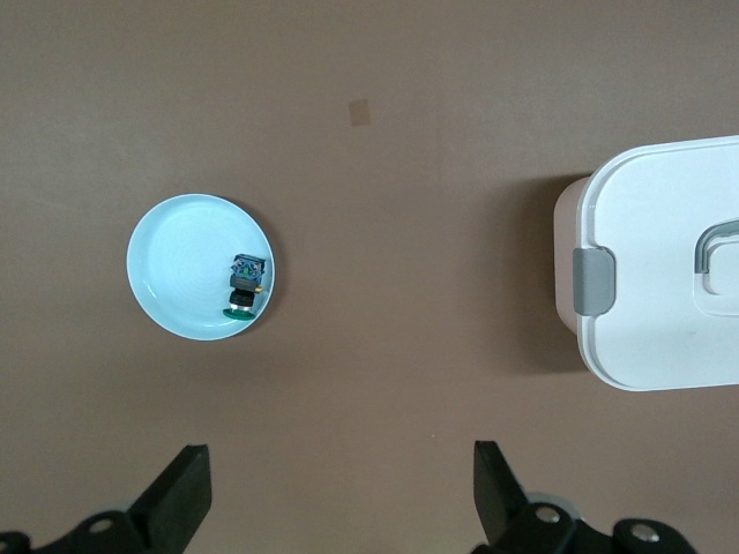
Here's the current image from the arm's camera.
> how far in front of the tool tip is the box at pixel <670, 290>, along the approach
In mm, please. If something is missing from the image, reply 'not visible'.
259 millimetres
